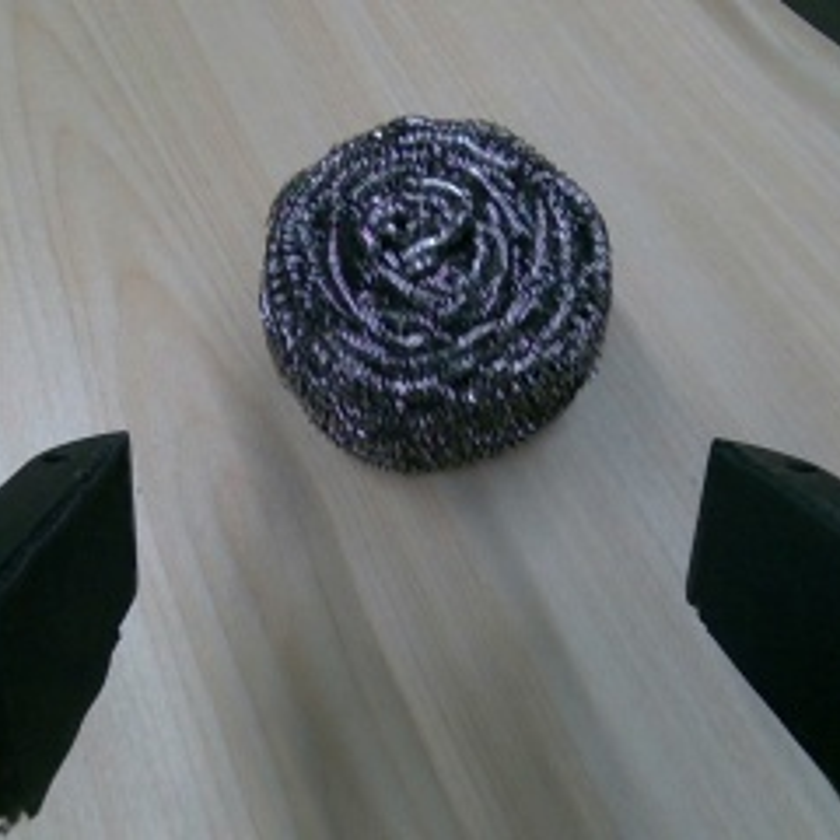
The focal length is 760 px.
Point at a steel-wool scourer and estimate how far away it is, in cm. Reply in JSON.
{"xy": [439, 288], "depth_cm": 11.4}
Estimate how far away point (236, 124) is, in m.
0.175
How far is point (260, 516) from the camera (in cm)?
14.5
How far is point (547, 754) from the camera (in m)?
0.129
